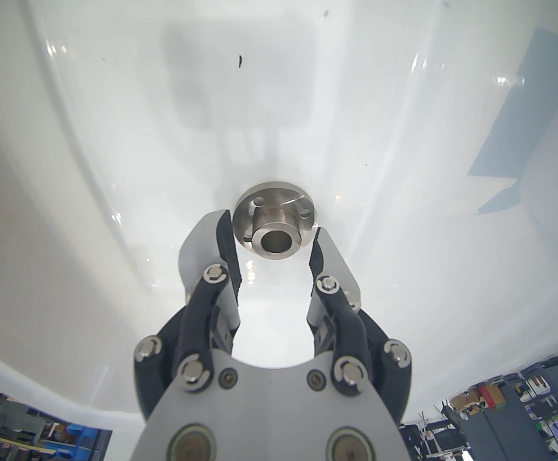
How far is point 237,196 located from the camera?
0.429 feet

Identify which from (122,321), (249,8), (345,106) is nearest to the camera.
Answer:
(249,8)

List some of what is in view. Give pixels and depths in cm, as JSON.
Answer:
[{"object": "metal flange", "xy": [273, 220], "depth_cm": 11.8}]

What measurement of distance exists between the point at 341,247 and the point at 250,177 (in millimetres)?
89

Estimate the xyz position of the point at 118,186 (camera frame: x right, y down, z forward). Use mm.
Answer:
(-94, -29, 123)

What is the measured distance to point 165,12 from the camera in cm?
7.7

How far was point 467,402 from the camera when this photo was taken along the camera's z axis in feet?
9.16

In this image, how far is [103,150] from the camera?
110 millimetres

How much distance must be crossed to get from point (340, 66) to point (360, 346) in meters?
0.12

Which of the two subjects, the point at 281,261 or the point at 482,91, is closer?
the point at 482,91

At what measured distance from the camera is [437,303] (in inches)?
8.97

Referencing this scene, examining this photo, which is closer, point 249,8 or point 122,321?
point 249,8

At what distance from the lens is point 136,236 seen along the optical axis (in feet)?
0.49

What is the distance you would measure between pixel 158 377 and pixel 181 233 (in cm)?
10.1

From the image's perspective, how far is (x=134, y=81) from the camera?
9.2 centimetres

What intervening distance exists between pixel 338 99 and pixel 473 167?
0.10m

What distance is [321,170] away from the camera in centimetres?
12.3

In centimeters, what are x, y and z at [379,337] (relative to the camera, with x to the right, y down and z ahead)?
(4.0, 3.8, 7.5)
